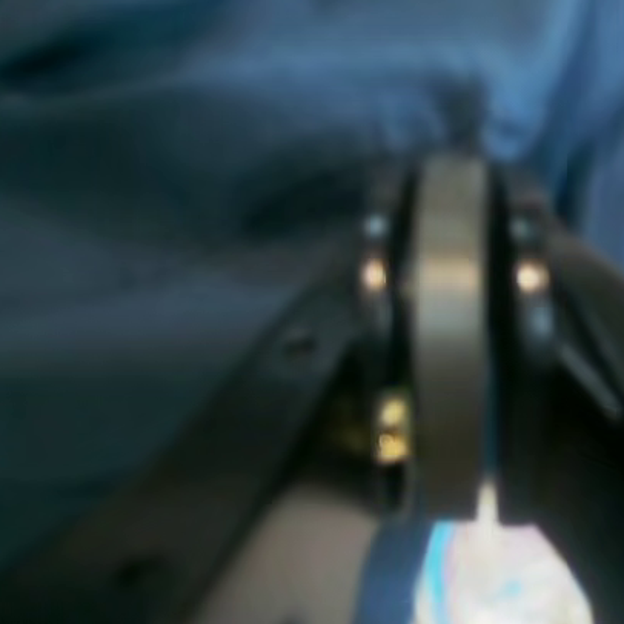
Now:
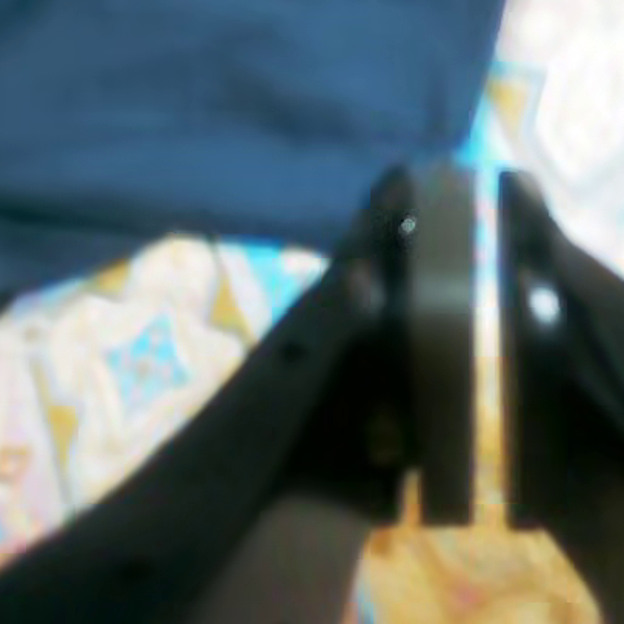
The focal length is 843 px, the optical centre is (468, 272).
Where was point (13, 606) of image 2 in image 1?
on the gripper
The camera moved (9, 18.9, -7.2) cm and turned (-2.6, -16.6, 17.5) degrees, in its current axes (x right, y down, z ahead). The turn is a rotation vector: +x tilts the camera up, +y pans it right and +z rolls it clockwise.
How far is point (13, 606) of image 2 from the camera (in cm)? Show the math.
Match in image 1: it moves with the camera, so can't triangulate
Depth ≈ 5.4 cm
